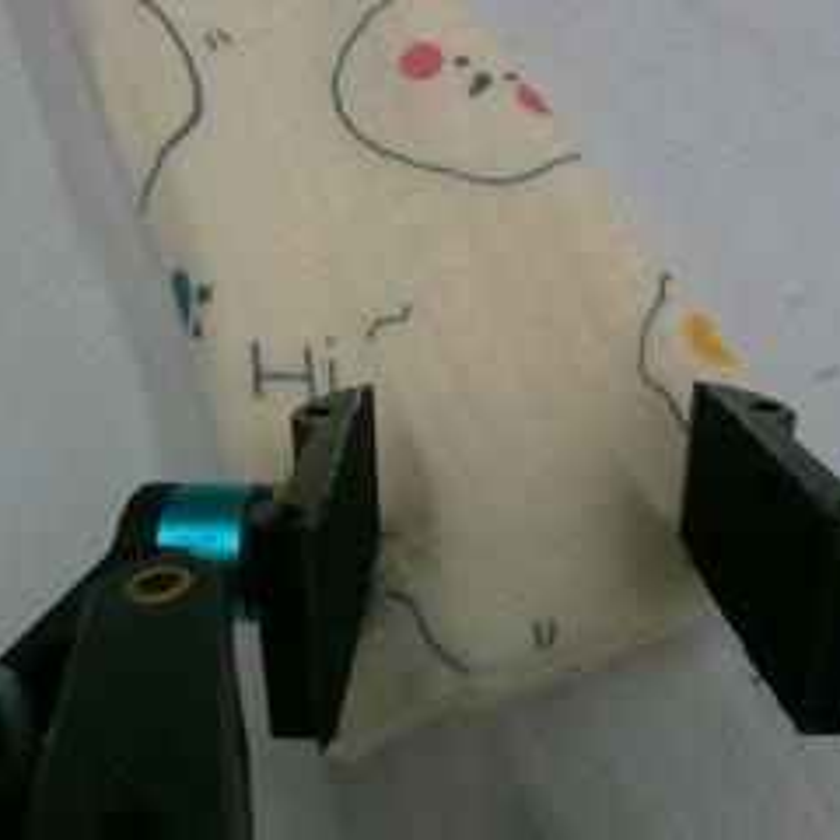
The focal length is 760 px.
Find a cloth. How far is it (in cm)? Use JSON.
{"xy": [400, 250], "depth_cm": 12.7}
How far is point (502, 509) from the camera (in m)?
0.100
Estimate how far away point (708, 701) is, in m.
0.104
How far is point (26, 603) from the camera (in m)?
0.113
